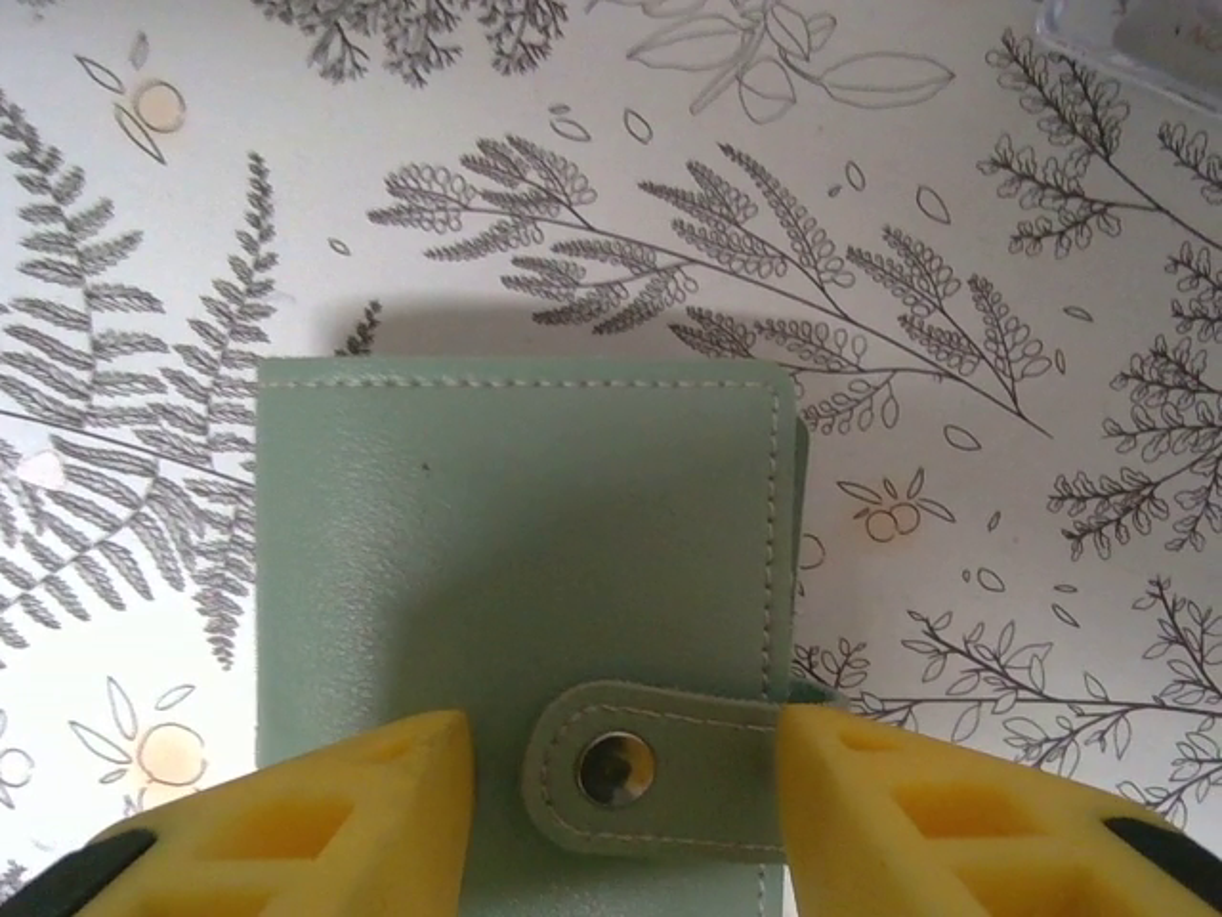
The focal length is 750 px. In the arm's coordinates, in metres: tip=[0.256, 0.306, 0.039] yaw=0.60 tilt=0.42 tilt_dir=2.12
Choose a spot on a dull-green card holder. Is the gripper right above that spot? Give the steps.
Dull-green card holder: pixel (545, 549)
Spot straight below the gripper: (626, 742)
Gap right in the picture ≈ -0.009 m
Gap up in the picture ≈ 0.024 m
Picture right, in the arm's axes = (cos(yaw), sin(yaw)) = (cos(0.60), sin(0.60)) = (0.825, 0.565)
Picture up, in the arm's axes = (-sin(yaw), cos(yaw)) = (-0.565, 0.825)
Move = gap right × picture right + gap up × picture up = -0.009 × (0.825, 0.565) + 0.024 × (-0.565, 0.825) = (-0.021, 0.015) m
New position = tip + move = (0.256, 0.306) + (-0.021, 0.015) = (0.235, 0.321) m
Distance to move = √((-0.021)² + 0.015²) = 0.026 m
Lined up (within 0.02 m)? 0.026 ≥ 0.02, so no
